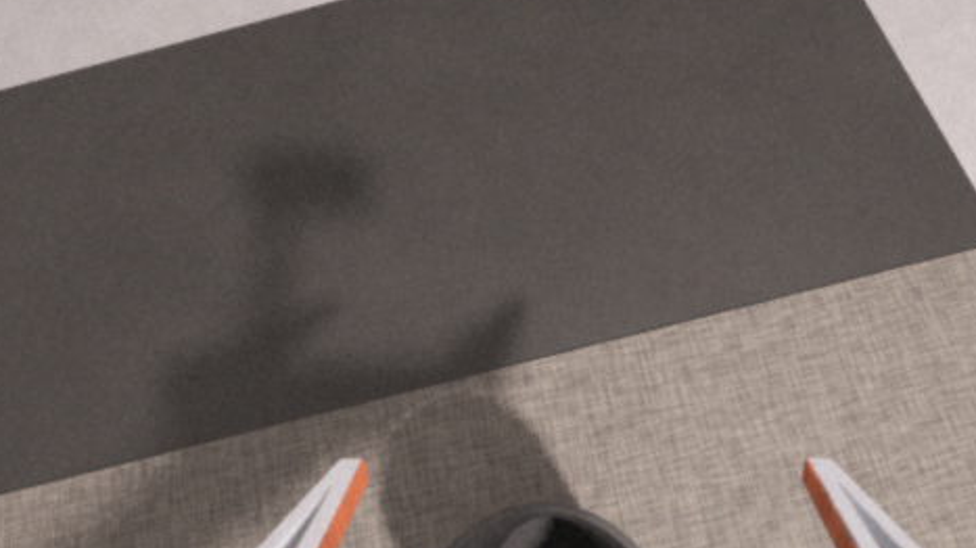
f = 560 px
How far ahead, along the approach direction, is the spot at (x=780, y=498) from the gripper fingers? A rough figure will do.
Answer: Looks like 13 cm.
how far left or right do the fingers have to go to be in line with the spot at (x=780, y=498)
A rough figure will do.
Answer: It comes to 10 cm right.
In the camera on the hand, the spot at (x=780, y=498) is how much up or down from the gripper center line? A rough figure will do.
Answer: You need 14 cm down.
